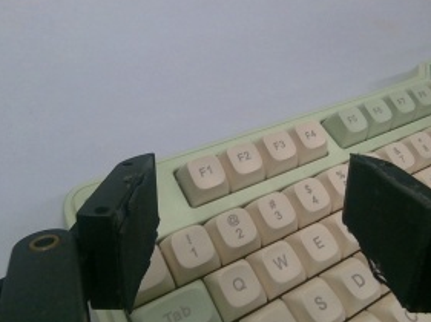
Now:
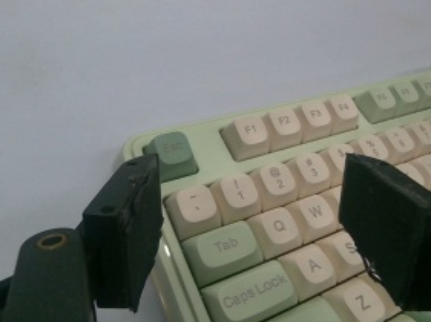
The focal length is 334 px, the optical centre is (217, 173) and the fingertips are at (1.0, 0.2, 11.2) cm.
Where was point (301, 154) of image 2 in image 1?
[265, 192]
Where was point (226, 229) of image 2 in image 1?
[178, 294]
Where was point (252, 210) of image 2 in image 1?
[209, 267]
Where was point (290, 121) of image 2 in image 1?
[251, 157]
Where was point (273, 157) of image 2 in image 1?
[234, 198]
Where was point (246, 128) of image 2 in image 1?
[200, 170]
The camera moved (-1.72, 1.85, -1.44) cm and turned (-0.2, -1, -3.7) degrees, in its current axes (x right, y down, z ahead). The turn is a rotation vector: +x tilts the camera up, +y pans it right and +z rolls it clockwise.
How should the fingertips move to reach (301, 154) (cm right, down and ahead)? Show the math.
Match in image 1: (265, 192)
Lens distortion: small
Without the rotation = (265, 192) rotated by (0.2, 1, 3.7) degrees = (270, 194)
Parallax in y = 194 − 154 = 40 px
Pixels from centre = 194 − 173 = 21 px
Depth = (focal length × move down − pixels from centre × move ahead) / parallax = (334 × 1.85 − 21 × (-1.44)) / 40 = (617.9 − (-30.24)) / 40 = 648.14 / 40 = 16.2 cm
Right of the camera = (x − centre x) × depth / focal length = (301 − 217) × 16.2 / 334 = 4.1 cm
Down from the camera = (y − centre y) × depth / focal length = (154 − 173) × 16.2 / 334 = -0.9 cm
From the fingertips = (right, down, depth) − fingertips = (4.1, -0.9, 16.2) − (1.0, 0.2, 11.2) = (3.1, -1.1, 5.0) cm
Between the fingers? no
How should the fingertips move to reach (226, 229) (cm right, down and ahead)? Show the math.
Match in image 1: (178, 294)
Lens distortion: small
Without the rotation = (178, 294) rotated by (0.2, 1, 3.7) degrees = (176, 290)
Parallax in y = 290 − 229 = 61 px
Pixels from centre = 290 − 173 = 117 px
Depth = (focal length × move down − pixels from centre × move ahead) / parallax = (334 × 1.85 − 117 × (-1.44)) / 61 = (617.9 − (-168.48)) / 61 = 786.38 / 61 = 12.9 cm
Right of the camera = (x − centre x) × depth / focal length = (226 − 217) × 12.9 / 334 = 0.3 cm
Down from the camera = (y − centre y) × depth / focal length = (229 − 173) × 12.9 / 334 = 2.2 cm
From the fingertips = (right, down, depth) − fingertips = (0.3, 2.2, 12.9) − (1.0, 0.2, 11.2) = (-0.7, 2.0, 1.7) cm
Between the fingers? no
